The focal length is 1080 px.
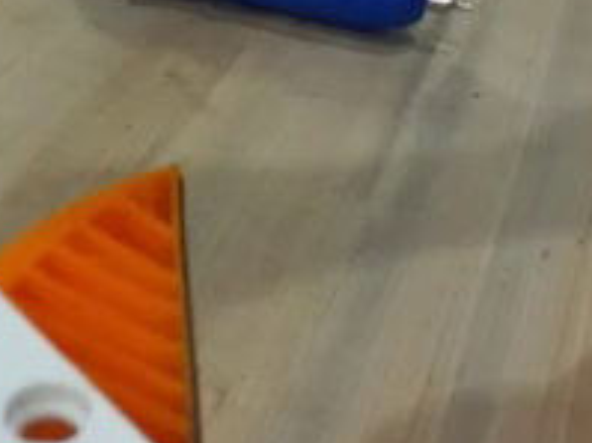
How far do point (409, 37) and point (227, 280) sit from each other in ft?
0.762

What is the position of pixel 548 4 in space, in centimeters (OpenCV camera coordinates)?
(14.8, -12.9, 65.2)

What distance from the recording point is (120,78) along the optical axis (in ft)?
1.686

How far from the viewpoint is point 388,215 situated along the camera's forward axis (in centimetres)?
46.7

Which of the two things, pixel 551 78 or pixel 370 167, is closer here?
pixel 370 167

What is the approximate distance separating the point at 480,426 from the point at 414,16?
0.259m

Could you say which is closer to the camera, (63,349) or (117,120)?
(63,349)

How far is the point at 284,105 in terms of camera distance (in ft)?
1.703

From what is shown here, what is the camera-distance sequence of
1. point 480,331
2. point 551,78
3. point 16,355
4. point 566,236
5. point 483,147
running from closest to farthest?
point 16,355 < point 480,331 < point 566,236 < point 483,147 < point 551,78

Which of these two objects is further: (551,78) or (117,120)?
(551,78)

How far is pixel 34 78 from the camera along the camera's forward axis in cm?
50.1

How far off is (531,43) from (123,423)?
51.5cm

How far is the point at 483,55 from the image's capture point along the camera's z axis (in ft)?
1.944

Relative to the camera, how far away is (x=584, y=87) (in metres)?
0.581

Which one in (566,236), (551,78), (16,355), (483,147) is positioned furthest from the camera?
(551,78)

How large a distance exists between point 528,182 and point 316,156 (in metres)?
0.096

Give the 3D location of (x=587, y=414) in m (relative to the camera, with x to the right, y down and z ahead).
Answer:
(0.101, 0.067, 0.399)

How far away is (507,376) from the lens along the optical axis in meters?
0.406

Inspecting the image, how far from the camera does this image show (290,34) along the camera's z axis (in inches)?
22.61

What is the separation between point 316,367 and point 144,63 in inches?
8.07

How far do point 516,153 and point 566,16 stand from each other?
161 mm

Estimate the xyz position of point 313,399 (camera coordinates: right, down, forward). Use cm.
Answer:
(0.5, 6.1, 37.9)

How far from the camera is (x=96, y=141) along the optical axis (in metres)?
0.470
